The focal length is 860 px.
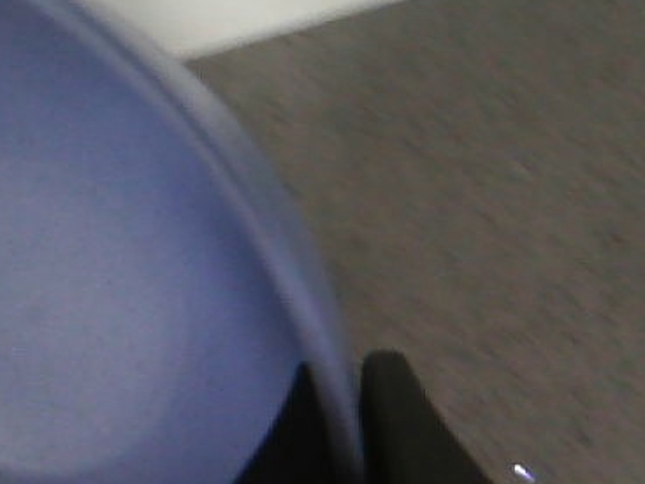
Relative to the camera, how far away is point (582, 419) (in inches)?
11.44

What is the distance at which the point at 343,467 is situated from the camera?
0.306 ft

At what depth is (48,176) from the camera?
13.3cm

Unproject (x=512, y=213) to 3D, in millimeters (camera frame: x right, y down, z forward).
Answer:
(73, -11, 327)

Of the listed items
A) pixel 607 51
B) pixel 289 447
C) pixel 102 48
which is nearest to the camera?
pixel 289 447

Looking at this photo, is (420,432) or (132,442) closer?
(420,432)

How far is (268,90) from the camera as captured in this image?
372mm

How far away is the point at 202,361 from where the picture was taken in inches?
5.53

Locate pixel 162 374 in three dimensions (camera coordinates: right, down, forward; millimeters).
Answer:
(-26, 22, 145)

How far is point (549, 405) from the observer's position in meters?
0.294

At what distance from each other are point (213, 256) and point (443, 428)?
52 millimetres

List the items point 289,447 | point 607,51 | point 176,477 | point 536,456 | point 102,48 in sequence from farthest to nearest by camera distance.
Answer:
1. point 607,51
2. point 536,456
3. point 176,477
4. point 102,48
5. point 289,447

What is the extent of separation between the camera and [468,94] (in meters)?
0.351

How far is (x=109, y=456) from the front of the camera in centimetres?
15.0

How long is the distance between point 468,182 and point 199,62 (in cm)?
13.7

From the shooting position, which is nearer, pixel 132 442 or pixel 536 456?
pixel 132 442

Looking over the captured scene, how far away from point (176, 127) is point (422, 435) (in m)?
0.056

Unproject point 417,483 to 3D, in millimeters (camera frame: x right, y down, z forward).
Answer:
(9, 23, 83)

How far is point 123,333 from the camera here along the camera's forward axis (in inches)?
5.75

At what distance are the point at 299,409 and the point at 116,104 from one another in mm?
54

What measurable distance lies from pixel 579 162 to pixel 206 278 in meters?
0.231

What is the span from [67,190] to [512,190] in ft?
0.745
